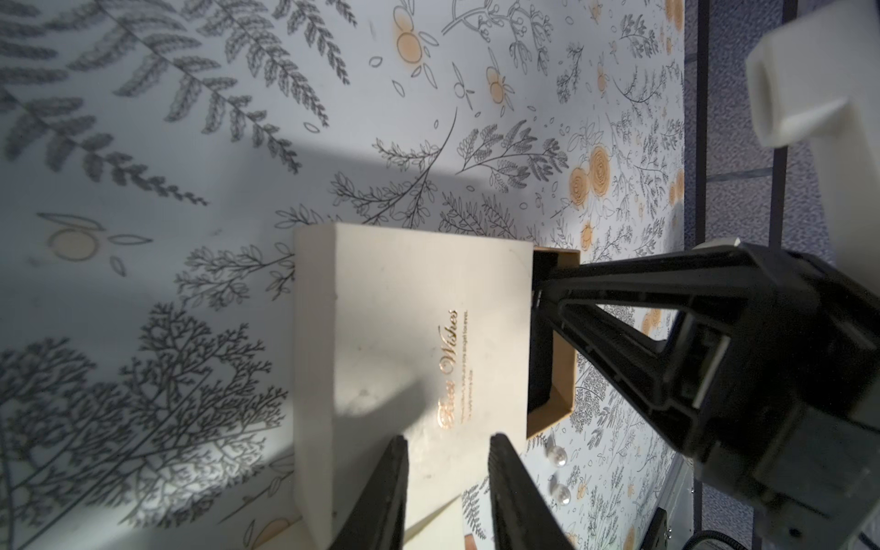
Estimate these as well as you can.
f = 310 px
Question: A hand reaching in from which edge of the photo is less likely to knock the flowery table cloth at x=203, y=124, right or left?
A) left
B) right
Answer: B)

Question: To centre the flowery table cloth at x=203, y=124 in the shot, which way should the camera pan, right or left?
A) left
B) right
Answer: A)

